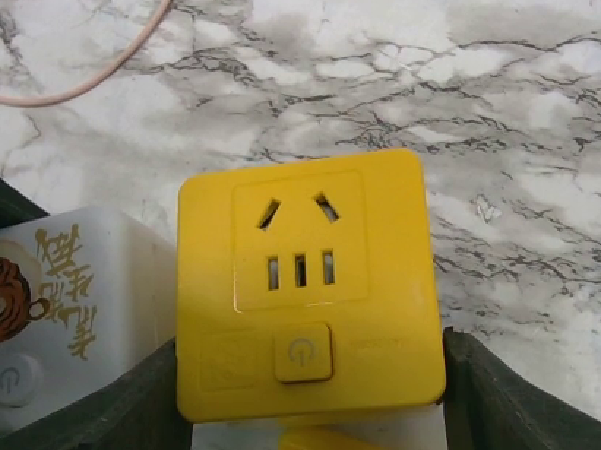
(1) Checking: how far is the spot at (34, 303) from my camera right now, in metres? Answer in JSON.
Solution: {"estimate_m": 0.15}
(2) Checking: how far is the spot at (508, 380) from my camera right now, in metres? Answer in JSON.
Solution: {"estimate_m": 0.10}
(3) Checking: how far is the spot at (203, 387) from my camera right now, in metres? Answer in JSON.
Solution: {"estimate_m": 0.12}
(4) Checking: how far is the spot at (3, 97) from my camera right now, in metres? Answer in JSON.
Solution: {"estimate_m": 0.30}
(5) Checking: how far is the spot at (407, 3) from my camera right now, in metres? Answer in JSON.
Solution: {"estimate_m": 0.25}
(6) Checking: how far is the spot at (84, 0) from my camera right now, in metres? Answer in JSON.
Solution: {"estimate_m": 0.30}
